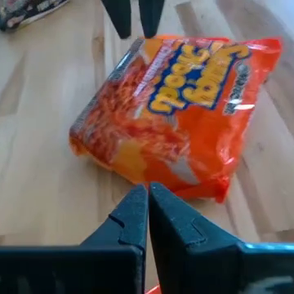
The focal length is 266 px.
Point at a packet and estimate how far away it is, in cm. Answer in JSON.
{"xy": [179, 110], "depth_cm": 17.3}
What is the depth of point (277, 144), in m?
0.179
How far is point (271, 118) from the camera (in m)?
0.192
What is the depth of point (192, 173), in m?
0.152
